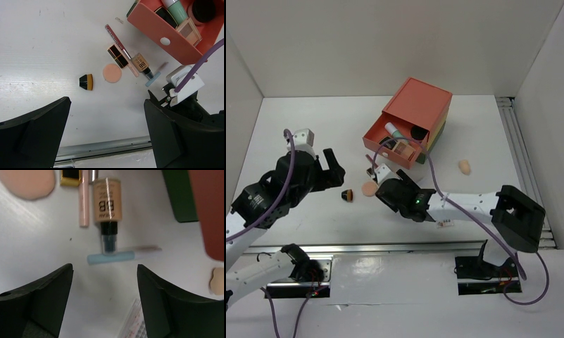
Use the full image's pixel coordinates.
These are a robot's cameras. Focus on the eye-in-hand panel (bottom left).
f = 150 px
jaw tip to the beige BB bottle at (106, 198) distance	9 centimetres
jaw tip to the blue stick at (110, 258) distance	7 centimetres
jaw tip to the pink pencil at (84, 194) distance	10 centimetres
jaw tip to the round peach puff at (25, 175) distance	14 centimetres
